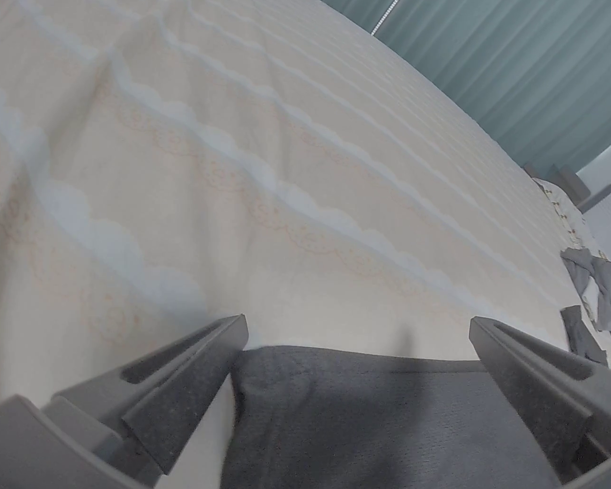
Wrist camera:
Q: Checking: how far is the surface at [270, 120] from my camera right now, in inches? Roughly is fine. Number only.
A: 6
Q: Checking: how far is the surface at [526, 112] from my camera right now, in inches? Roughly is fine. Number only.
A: 36
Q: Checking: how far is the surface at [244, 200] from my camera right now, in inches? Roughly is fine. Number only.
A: 5
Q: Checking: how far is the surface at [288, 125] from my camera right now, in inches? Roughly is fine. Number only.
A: 7
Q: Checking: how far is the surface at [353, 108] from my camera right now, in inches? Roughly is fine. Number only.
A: 9
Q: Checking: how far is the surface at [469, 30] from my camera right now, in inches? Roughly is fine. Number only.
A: 29
